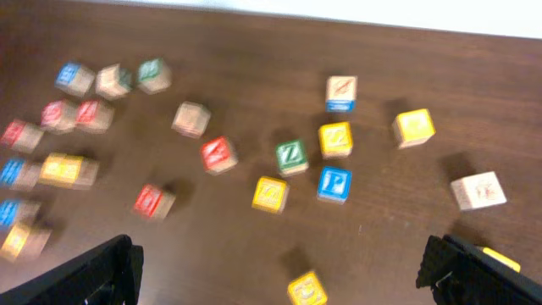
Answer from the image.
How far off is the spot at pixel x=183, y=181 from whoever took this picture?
37.2 cm
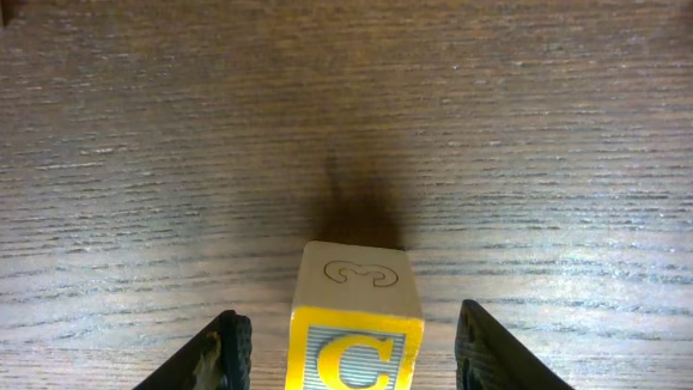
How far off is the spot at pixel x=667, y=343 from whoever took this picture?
12.4 cm
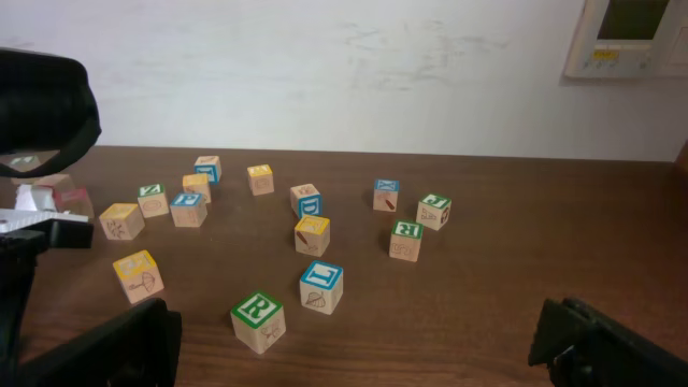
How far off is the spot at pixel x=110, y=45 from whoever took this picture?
57.2 cm
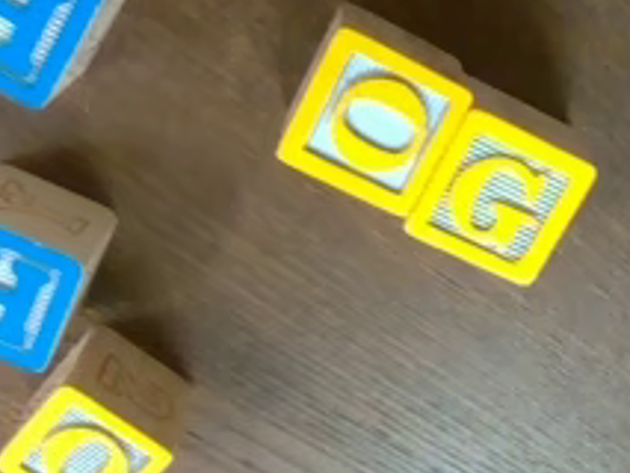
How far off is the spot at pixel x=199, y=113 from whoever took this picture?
22.7 cm
